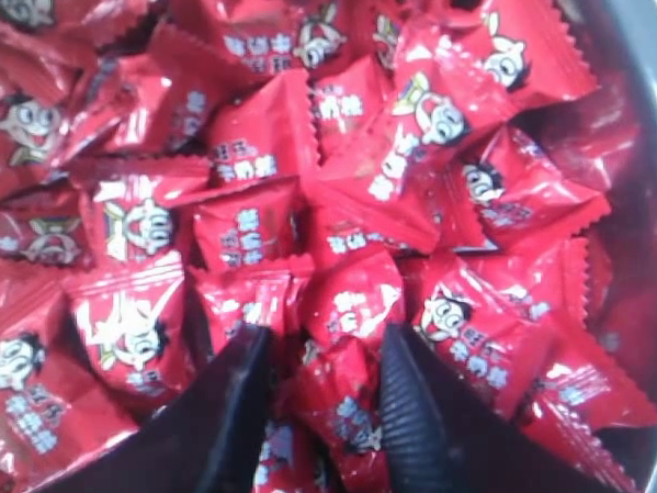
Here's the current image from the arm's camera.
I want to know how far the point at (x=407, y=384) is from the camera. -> 9.5 centimetres
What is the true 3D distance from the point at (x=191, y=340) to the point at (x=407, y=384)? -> 5.8 centimetres
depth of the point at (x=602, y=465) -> 11.5 centimetres
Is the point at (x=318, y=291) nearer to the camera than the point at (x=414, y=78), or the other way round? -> the point at (x=414, y=78)
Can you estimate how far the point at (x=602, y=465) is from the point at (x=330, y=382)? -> 5.8 centimetres
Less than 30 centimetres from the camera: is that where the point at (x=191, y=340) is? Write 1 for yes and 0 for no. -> 1
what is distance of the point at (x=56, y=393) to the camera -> 11.5 centimetres
